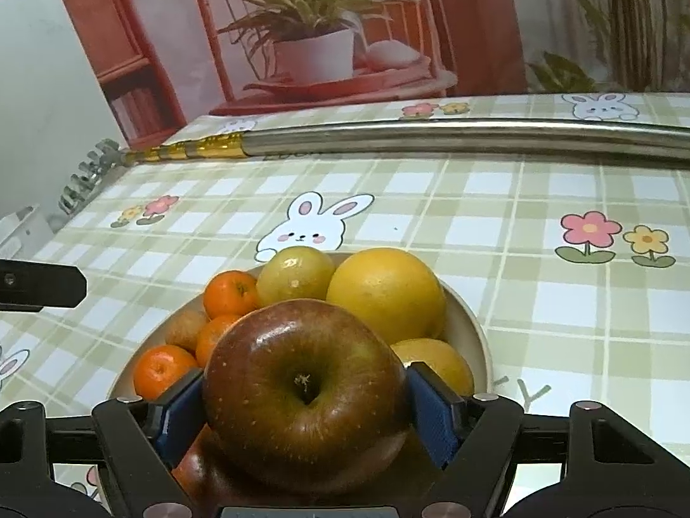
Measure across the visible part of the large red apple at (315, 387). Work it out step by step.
Actual size ≈ 5.0 cm
Endpoints: (250, 473), (364, 324)
Size in the image = sqrt((364 - 250)^2 + (473 - 324)^2) = 188 px
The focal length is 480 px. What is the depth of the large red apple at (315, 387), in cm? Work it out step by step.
Distance = focal length * actual size / size in the image = 480 * 5.0 / 188 = 12.8 cm
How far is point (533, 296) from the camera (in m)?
0.246
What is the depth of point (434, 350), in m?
0.189
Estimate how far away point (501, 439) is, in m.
0.077
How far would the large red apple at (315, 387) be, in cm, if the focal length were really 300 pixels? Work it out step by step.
Distance = focal length * actual size / size in the image = 300 * 5.0 / 188 = 8.0 cm
